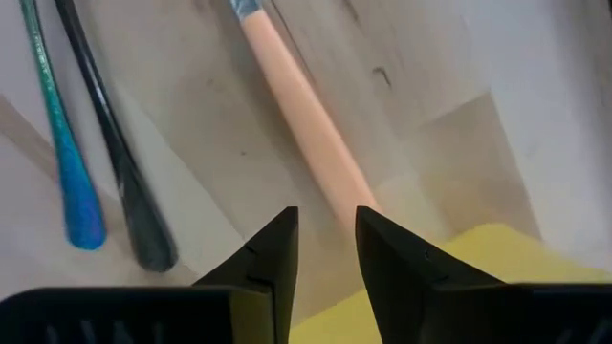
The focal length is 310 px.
The distance from the gripper fingertips to the orange handle at <338, 176> is what? Give it in centimeters. Write numbers in words. Answer: four centimetres
